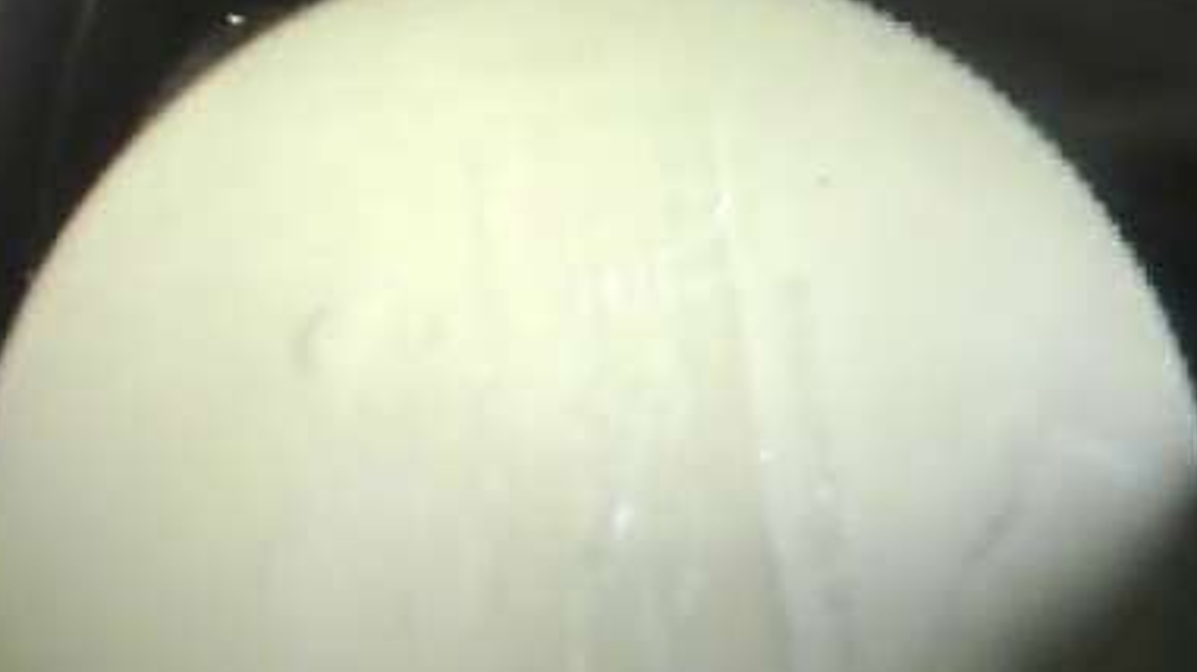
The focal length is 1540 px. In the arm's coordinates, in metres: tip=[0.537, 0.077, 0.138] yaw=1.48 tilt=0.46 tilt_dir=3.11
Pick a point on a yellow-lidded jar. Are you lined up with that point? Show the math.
Yellow-lidded jar: pixel (592, 475)
Spot straight below the gripper: (575, 560)
Error right in the picture: about 0.001 m
Error up in the picture: about 0.012 m
Picture right, in the arm's axes = (cos(yaw), sin(yaw)) = (cos(1.48), sin(1.48)) = (0.091, 0.996)
Picture up, in the arm's axes = (-sin(yaw), cos(yaw)) = (-0.996, 0.091)
Move = error right * picture right + error up * picture up = 0.001 * (0.091, 0.996) + 0.012 * (-0.996, 0.091) = (-0.012, 0.002) m
Target = tip + move = (0.537, 0.077) + (-0.012, 0.002) = (0.525, 0.079) m
Distance to move = sqrt((-0.012)^2 + 0.002^2) = 0.012 m
Lined up (within 0.02 m)? 0.012 < 0.02, so yes
